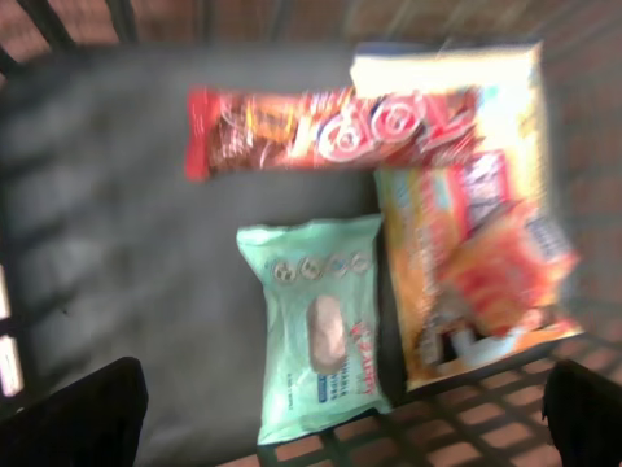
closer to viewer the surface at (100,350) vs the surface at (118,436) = the surface at (118,436)
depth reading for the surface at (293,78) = 0.252 m
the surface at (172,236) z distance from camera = 0.238 m
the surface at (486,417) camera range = 0.238 m
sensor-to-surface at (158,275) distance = 0.236 m
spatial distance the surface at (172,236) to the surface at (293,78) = 0.115 m
